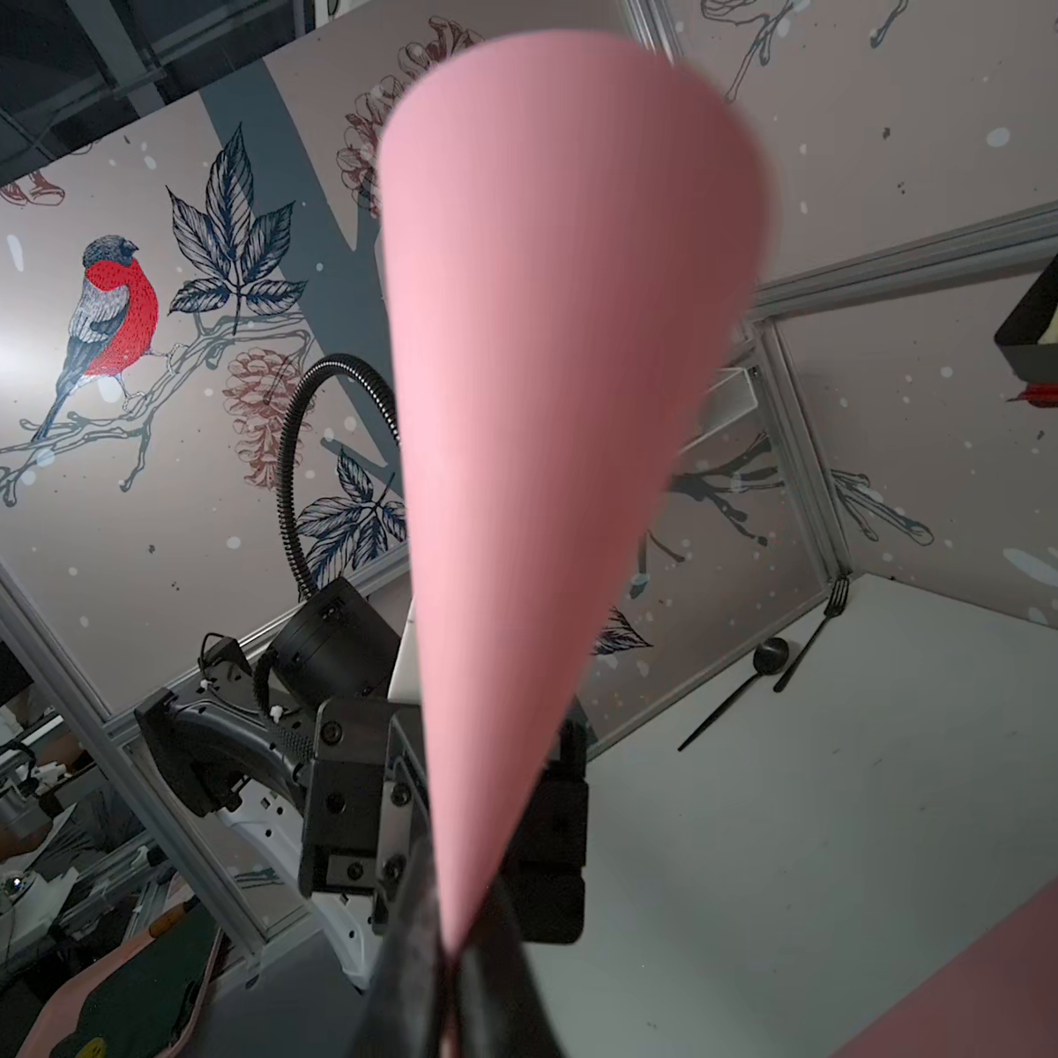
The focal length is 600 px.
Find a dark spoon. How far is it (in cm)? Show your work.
Location: (771, 655)
Endpoints: (677, 750), (786, 641)
Apparent size = √((786 − 677)² + (750 − 641)²) = 154 px
True size ≈ 20.4 cm
Depth = focal length × true size / apparent size = 600 × 20.4 / 154 = 79.5 cm
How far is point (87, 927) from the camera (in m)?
1.178
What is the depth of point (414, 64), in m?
0.722
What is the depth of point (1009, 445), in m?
0.648
